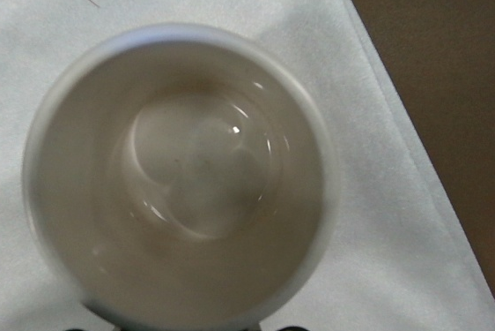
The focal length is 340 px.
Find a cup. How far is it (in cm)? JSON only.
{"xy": [181, 172], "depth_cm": 17.5}
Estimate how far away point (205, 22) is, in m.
0.169
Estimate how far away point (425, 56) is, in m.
0.173
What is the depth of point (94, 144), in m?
0.150
